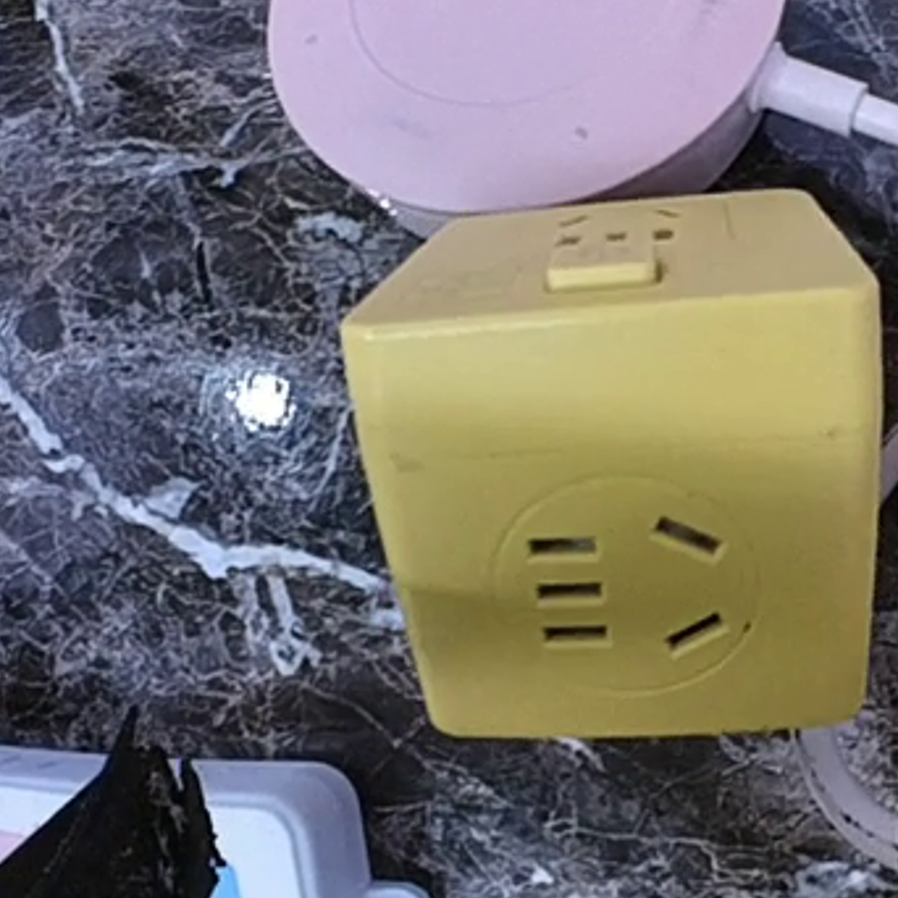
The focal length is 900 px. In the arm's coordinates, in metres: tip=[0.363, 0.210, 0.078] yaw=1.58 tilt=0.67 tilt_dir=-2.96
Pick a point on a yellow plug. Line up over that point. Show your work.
Yellow plug: at (615, 397)
Spot straight below the gripper: (624, 714)
Offset right in the picture: about 0.006 m
Offset up in the picture: about 0.047 m
Picture right, in the arm's axes = (cos(yaw), sin(yaw)) = (cos(1.58), sin(1.58)) = (-0.009, 1.000)
Picture up, in the arm's axes = (-sin(yaw), cos(yaw)) = (-1.000, -0.009)
Move = offset right * picture right + offset up * picture up = 0.006 * (-0.009, 1.000) + 0.047 * (-1.000, -0.009) = (-0.047, 0.006) m
New position = tip + move = (0.363, 0.210) + (-0.047, 0.006) = (0.316, 0.216) m
Distance to move = sqrt((-0.047)^2 + 0.006^2) = 0.047 m
Lined up already (within 0.02 m)? 0.047 >= 0.02, so no
